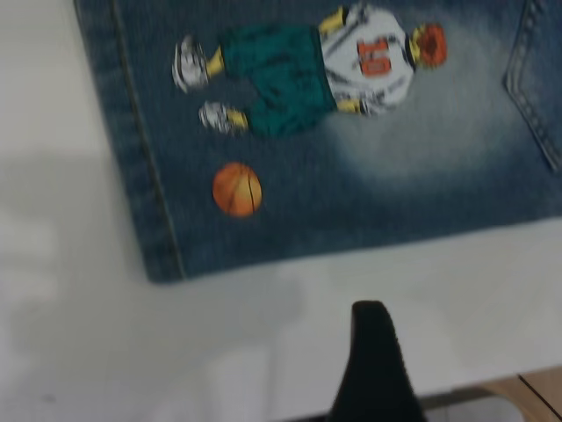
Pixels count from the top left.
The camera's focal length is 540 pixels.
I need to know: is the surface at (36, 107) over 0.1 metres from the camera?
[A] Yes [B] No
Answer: A
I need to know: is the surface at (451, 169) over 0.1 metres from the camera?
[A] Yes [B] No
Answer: A
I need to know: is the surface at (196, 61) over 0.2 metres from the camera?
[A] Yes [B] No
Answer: A
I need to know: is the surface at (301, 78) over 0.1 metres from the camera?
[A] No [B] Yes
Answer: B
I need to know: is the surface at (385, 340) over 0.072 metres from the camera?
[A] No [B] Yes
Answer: B
